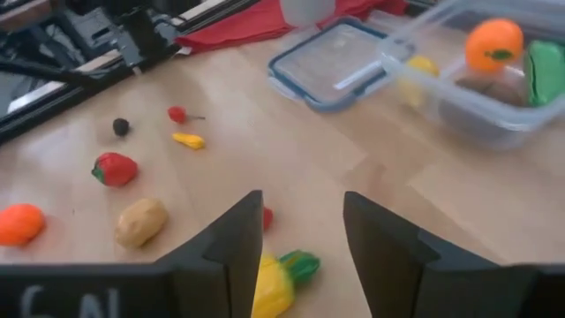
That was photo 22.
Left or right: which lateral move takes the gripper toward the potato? left
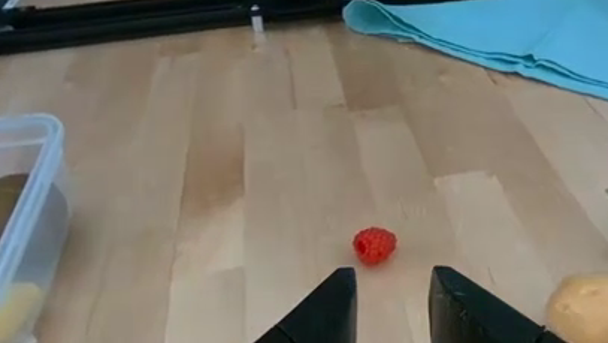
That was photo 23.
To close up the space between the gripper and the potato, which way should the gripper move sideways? right
